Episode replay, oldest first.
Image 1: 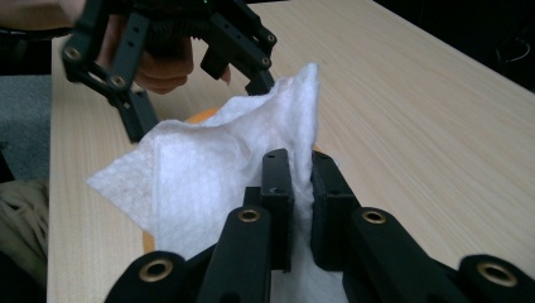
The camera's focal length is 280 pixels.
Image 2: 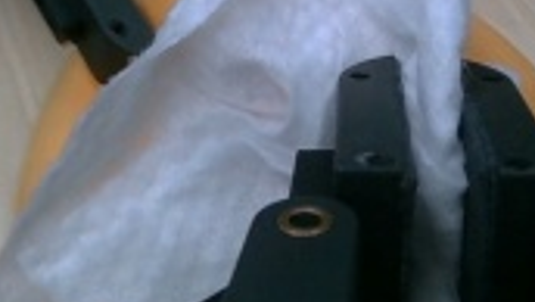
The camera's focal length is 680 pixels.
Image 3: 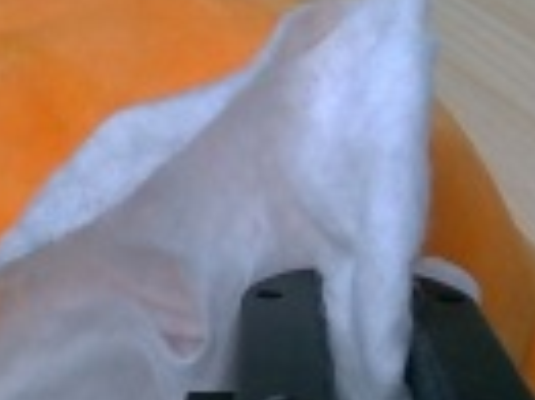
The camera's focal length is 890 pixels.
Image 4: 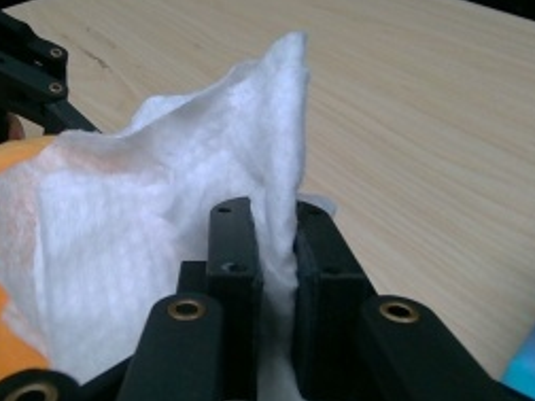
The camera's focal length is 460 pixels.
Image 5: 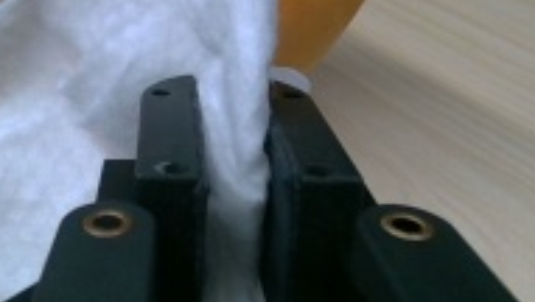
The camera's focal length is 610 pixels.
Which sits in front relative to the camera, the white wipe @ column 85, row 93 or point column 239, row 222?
point column 239, row 222
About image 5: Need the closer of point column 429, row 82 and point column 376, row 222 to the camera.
point column 376, row 222
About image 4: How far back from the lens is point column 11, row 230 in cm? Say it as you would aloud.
eleven centimetres
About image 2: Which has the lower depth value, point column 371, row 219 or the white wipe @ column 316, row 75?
point column 371, row 219
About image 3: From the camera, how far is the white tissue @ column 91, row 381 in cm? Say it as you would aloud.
ten centimetres
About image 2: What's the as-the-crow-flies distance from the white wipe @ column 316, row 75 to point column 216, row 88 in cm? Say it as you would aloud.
two centimetres
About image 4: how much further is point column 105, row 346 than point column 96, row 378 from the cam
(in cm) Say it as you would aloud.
three centimetres
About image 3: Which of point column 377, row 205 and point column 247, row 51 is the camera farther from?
point column 247, row 51
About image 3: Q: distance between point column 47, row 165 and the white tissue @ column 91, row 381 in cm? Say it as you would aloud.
three centimetres
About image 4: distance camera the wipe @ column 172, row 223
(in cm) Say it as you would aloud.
twelve centimetres
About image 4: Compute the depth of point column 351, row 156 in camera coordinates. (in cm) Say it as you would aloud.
thirty-one centimetres
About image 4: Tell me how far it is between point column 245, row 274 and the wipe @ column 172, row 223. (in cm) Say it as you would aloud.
five centimetres
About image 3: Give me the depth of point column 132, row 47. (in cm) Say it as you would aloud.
twelve centimetres
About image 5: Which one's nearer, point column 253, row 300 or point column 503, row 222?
point column 253, row 300
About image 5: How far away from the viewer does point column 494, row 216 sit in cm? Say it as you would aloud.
twenty-five centimetres
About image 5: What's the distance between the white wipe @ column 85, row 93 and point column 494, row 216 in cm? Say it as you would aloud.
nineteen centimetres
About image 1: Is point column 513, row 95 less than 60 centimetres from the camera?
yes
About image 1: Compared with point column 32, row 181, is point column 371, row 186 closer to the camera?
yes
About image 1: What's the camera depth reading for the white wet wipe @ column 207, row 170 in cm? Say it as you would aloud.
twelve centimetres
